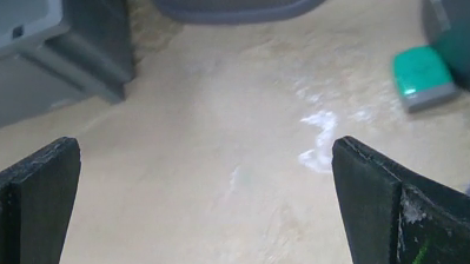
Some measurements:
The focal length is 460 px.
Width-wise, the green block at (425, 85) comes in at 4 cm.
